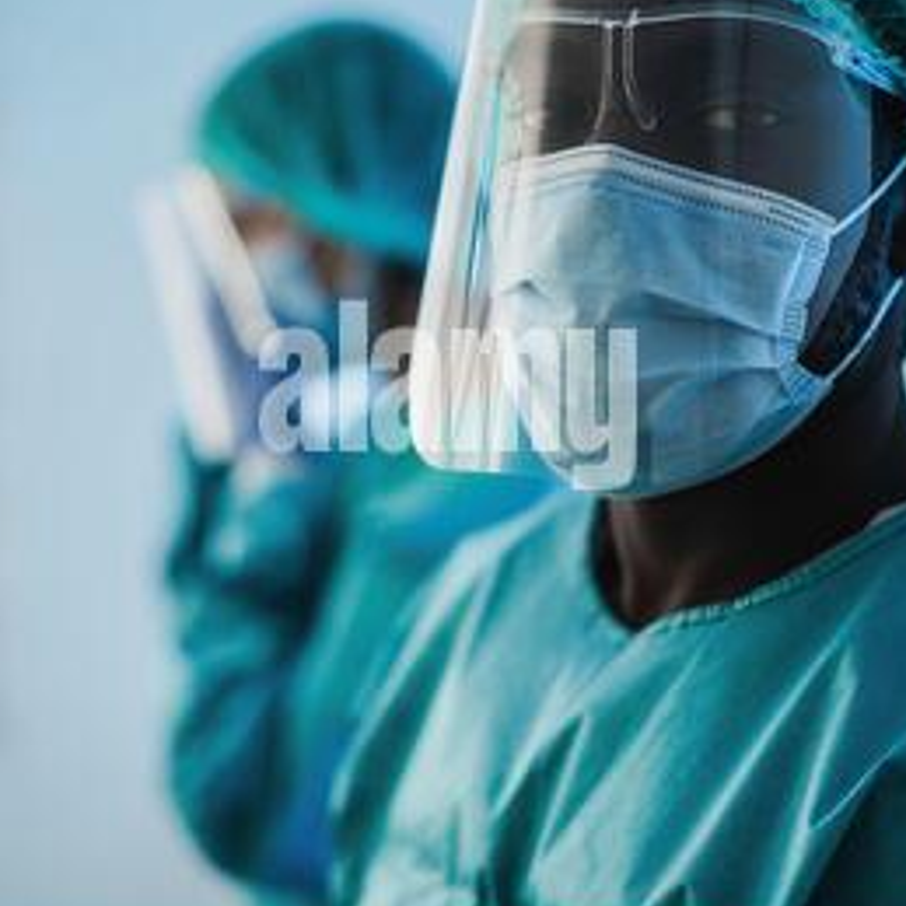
the blue surgical mask @ (673, 302) camera range (feet): 4
the surface at (543, 830) to the blue surgical mask @ (673, 302) straight line (feet): 1
the surface at (543, 830) z distance from camera (feet): 4
sensor-to-mask ear loop @ (897, 285) distance (feet): 4
the green surgical cap @ (337, 134) depth estimate (feet): 6
the mask ear loop @ (897, 285) to the surface at (285, 299) straight line (feet): 2
depth of the person wearing face shield @ (323, 498) (feet): 6
